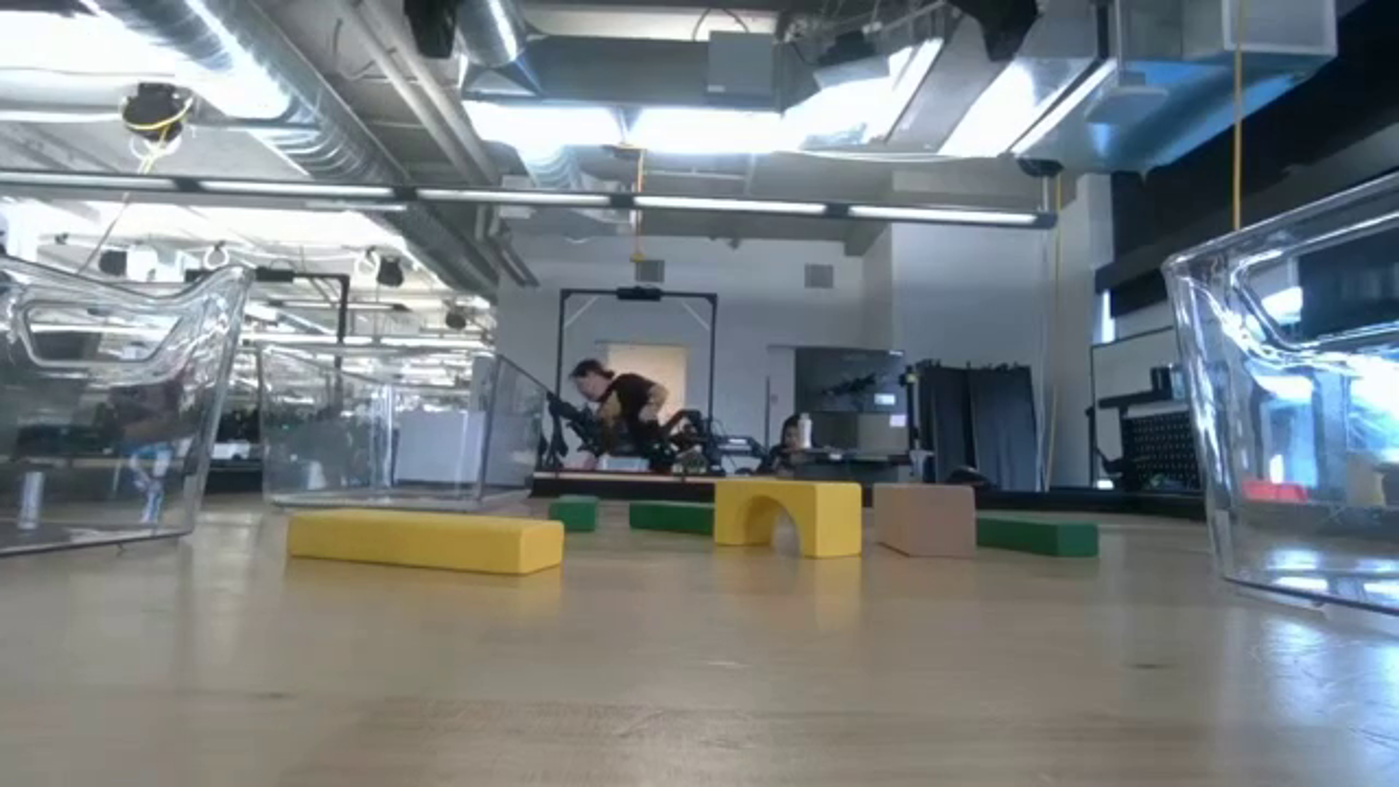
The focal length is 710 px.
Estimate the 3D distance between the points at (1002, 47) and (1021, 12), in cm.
2.5
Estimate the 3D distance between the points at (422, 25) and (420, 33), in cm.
0.7
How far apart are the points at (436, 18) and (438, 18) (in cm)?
0.1
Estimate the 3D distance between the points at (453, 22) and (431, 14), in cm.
3.7
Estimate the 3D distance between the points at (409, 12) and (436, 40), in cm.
2.1
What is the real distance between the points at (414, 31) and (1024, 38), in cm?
37.4
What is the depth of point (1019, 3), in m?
0.441
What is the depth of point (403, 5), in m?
0.414
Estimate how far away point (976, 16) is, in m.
0.465
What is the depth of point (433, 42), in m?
0.433
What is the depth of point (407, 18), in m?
0.423
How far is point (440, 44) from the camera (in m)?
0.435
